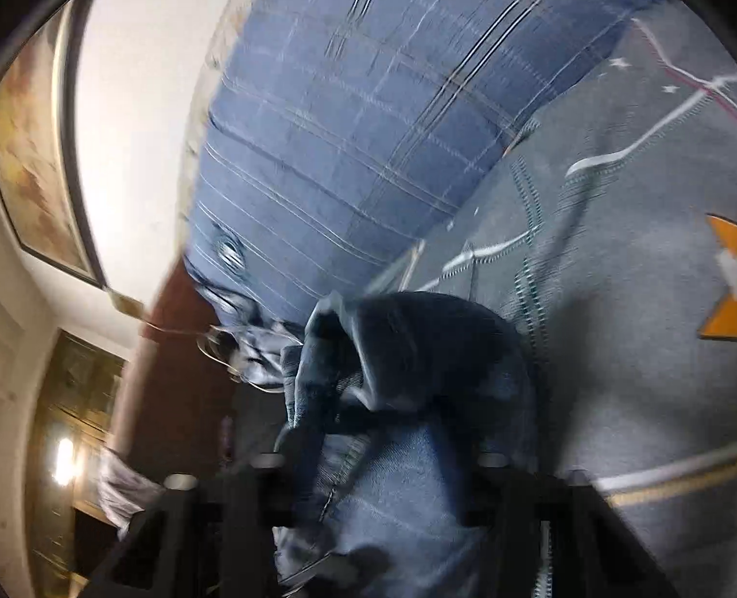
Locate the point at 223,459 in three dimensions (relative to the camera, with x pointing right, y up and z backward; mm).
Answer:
(-378, -403, -625)

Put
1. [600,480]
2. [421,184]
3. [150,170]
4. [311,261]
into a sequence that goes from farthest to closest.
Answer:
[150,170] → [311,261] → [421,184] → [600,480]

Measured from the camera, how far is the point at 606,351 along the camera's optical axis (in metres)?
0.132

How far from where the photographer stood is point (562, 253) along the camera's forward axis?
180mm

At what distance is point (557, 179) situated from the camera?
206 mm

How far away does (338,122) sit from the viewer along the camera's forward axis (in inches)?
14.35

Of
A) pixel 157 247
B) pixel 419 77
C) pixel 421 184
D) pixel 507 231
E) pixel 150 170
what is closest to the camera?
pixel 507 231

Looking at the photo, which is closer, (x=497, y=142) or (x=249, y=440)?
(x=497, y=142)

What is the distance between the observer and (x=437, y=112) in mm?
310

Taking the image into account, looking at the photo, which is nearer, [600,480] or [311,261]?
[600,480]

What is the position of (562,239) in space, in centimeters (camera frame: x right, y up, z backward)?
(14.1, 4.7, -18.3)

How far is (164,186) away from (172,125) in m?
0.242

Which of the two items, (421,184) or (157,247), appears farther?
(157,247)

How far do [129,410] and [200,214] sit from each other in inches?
23.25

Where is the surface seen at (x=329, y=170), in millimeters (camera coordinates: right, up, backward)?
(-58, 195, -422)

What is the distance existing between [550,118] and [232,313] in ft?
2.512

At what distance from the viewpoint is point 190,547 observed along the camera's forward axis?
4.2 cm

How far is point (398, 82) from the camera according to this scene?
299 millimetres

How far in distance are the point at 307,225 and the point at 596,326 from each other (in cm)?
46.1

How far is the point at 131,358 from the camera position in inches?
28.09

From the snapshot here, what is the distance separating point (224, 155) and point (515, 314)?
21.21 inches

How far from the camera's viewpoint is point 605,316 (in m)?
0.140

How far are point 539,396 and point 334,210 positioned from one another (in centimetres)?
40.4
